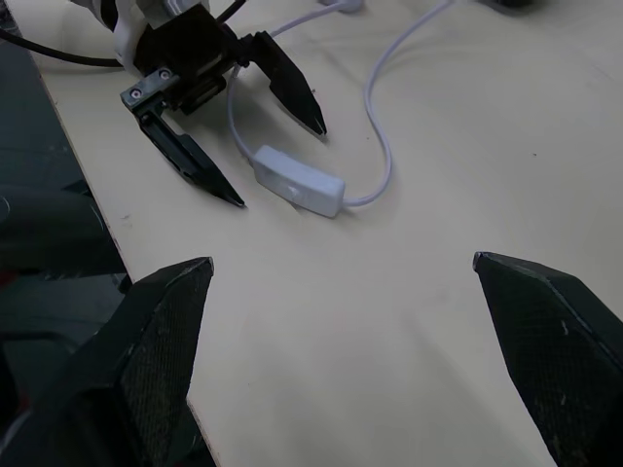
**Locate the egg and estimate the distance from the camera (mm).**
I can't see the egg here.

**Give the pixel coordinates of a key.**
There isn't a key in this view.

**What distance separates the switch from the camera? Reply in plain English.**
Judging by eye, the switch is 217 mm from the camera.

